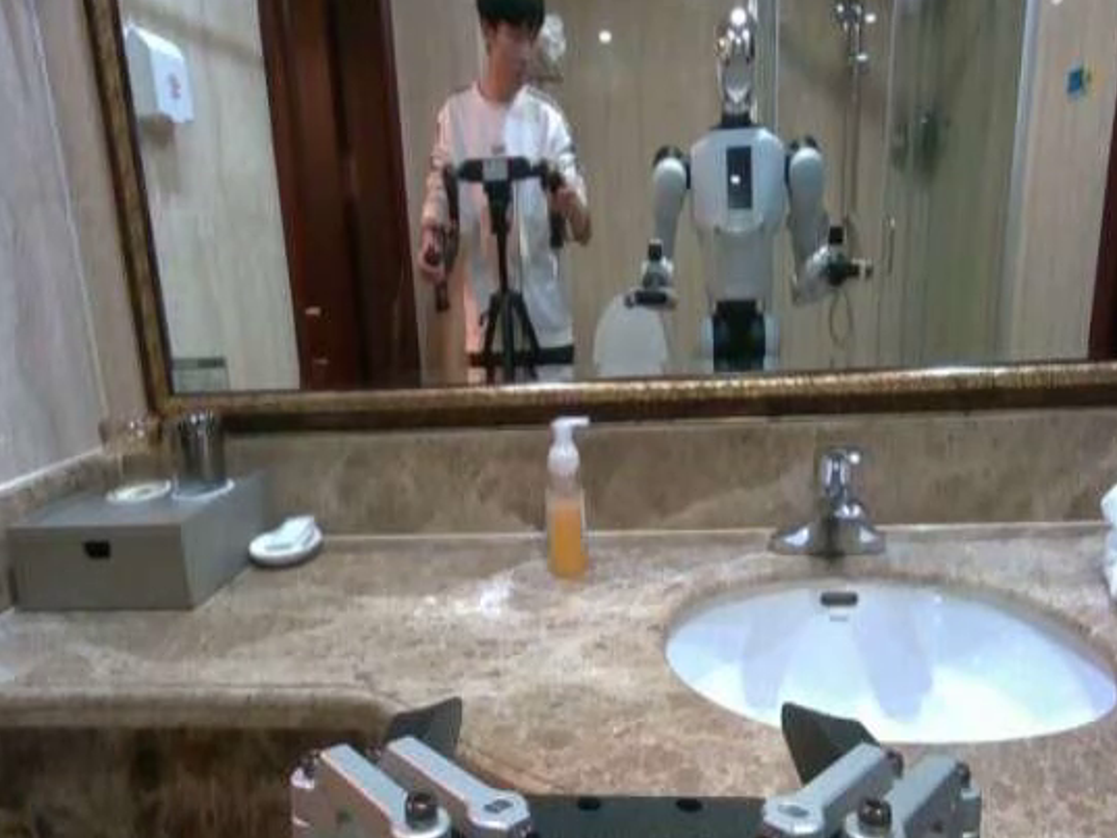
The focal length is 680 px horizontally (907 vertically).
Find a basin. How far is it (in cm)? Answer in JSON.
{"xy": [893, 658], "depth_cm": 76.6}
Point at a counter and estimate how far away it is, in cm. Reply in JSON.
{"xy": [437, 658], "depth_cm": 74.8}
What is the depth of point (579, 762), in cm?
59.6
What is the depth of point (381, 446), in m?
1.013
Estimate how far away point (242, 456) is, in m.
1.036
